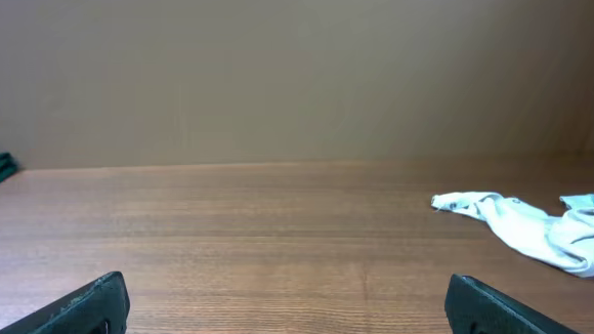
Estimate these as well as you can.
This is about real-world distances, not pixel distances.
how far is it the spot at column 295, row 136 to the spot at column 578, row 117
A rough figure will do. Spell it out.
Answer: twenty inches
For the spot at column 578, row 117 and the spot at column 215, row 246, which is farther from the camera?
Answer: the spot at column 578, row 117
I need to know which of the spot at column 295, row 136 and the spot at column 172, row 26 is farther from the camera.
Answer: the spot at column 295, row 136
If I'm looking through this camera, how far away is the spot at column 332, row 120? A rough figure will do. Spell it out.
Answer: twenty-three inches
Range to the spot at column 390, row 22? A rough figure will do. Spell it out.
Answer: twenty inches
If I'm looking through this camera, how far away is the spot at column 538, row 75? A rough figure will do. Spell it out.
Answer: twenty-two inches
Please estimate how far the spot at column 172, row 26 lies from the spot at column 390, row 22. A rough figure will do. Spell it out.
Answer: fourteen inches
